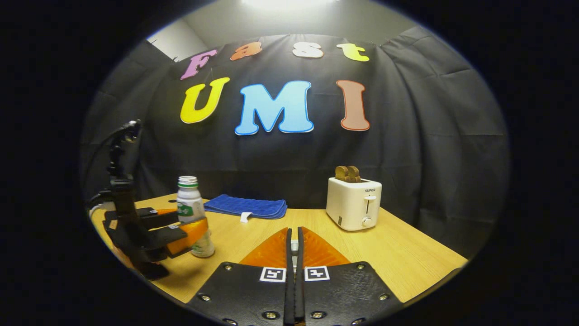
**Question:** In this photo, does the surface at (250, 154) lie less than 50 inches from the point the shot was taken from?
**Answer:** Yes

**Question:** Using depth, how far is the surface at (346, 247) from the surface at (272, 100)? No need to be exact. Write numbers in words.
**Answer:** Twenty-seven inches

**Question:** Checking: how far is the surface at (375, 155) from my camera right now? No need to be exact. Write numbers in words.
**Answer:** Twenty-three inches

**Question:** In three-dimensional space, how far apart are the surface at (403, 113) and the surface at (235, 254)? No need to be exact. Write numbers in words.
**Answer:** Thirty-eight inches

